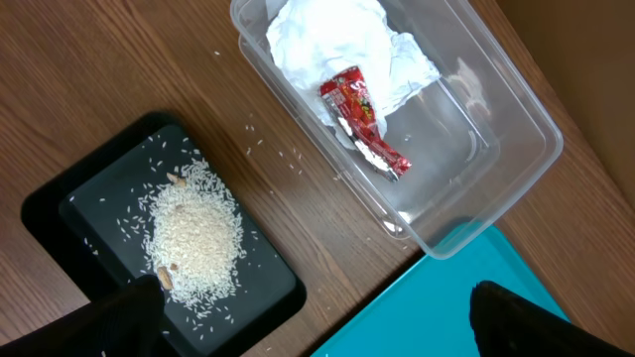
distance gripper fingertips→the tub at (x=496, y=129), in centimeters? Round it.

39 cm

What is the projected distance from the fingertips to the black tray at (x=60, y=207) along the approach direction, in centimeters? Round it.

24 cm

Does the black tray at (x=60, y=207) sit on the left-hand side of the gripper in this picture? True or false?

true

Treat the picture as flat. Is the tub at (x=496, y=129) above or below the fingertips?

above

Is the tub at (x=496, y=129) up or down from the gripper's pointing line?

down

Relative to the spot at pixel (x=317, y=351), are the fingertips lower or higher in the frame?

higher

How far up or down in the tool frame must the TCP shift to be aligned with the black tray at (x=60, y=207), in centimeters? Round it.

11 cm down

